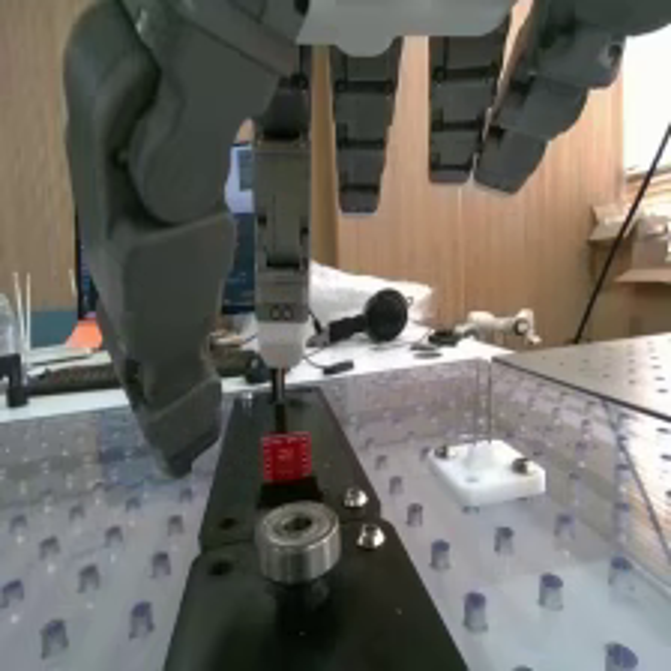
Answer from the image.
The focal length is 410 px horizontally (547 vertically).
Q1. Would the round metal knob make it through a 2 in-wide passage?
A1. Yep.

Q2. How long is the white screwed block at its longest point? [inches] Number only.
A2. 1.7

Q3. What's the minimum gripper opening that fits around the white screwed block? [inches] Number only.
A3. 1.0

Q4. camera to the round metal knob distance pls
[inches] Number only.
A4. 4.3

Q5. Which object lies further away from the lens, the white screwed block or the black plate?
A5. white screwed block

